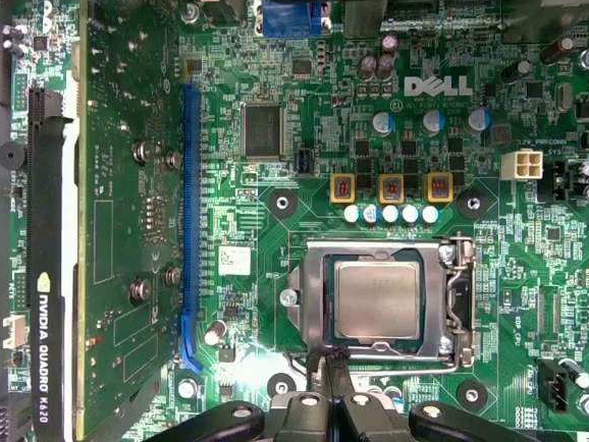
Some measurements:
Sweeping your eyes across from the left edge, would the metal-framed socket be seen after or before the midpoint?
after

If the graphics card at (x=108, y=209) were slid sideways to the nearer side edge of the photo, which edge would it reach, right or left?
left

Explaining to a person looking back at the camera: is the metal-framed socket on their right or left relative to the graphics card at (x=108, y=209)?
left

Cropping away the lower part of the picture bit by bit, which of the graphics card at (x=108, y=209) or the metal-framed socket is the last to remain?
the graphics card

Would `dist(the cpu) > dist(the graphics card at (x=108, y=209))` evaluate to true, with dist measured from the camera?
yes

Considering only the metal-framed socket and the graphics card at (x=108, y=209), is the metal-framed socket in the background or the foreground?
the background

